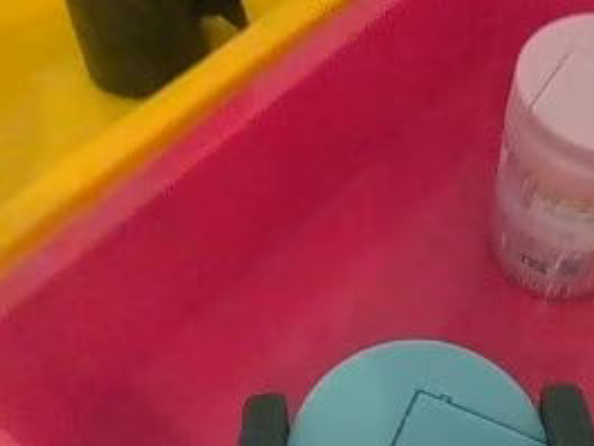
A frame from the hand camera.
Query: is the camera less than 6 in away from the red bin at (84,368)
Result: no
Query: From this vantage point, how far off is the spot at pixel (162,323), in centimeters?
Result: About 26.9 cm from the camera.
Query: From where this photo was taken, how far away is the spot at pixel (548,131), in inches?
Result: It's 8.7 in away.
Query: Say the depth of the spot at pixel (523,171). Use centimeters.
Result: Roughly 24.0 cm from the viewpoint.
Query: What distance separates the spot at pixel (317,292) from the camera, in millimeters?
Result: About 288 mm.
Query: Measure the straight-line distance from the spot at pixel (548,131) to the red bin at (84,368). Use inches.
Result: Around 5.6 in, point to point.
